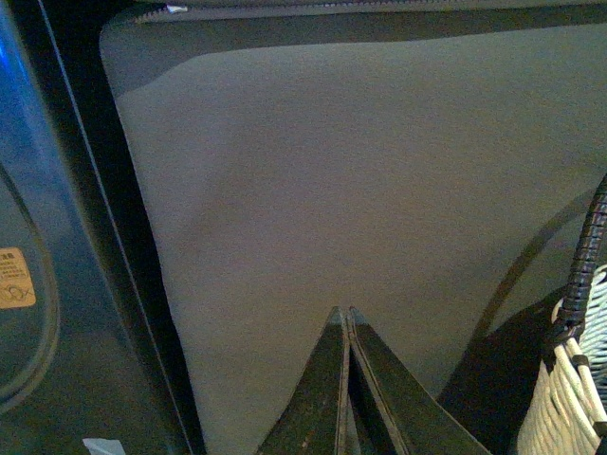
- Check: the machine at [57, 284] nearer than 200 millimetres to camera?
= no
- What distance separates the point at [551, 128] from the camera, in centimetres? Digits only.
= 24.1
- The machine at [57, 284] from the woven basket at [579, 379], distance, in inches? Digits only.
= 13.8
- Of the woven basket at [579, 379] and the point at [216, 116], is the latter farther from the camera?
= yes
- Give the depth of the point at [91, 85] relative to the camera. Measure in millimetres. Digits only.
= 247
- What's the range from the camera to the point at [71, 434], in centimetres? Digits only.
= 39.2
